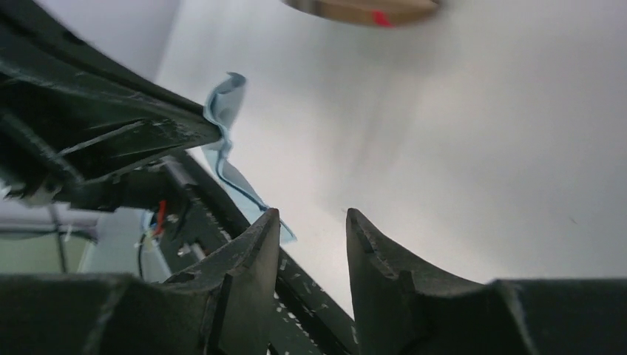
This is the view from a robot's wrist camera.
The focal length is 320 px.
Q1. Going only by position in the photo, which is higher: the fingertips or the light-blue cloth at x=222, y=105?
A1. the light-blue cloth at x=222, y=105

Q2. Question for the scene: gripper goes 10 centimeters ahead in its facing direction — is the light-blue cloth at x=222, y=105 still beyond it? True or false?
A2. false

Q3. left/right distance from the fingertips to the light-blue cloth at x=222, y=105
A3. left 2 inches

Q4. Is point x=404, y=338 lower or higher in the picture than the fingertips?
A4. lower

